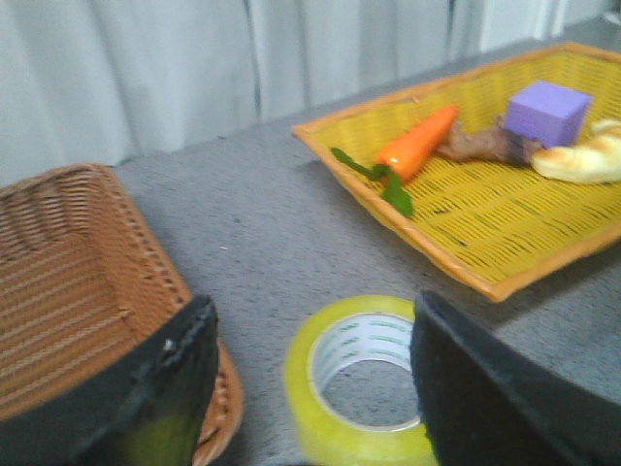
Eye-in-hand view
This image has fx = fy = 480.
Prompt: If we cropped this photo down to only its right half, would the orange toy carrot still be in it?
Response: yes

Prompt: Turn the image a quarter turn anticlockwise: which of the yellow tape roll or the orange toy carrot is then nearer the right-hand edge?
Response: the yellow tape roll

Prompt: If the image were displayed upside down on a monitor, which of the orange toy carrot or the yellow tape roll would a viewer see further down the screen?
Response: the orange toy carrot

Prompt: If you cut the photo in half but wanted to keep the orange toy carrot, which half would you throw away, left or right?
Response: left

